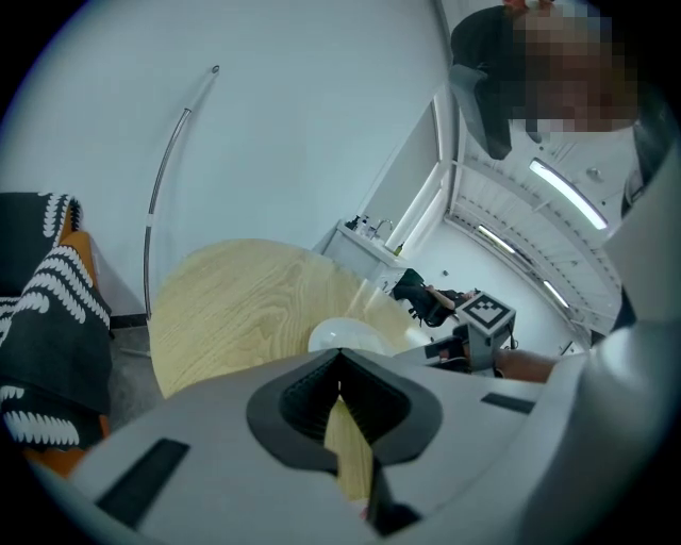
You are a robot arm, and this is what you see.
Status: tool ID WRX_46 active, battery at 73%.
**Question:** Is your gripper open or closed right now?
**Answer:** It's open.

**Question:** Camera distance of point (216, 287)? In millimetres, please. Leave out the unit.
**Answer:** 206

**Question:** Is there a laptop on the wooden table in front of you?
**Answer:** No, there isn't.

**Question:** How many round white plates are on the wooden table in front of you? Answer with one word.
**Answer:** One

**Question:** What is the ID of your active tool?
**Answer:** WRX_46

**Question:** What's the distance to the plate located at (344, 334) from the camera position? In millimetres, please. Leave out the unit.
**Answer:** 263

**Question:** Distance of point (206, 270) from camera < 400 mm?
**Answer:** yes

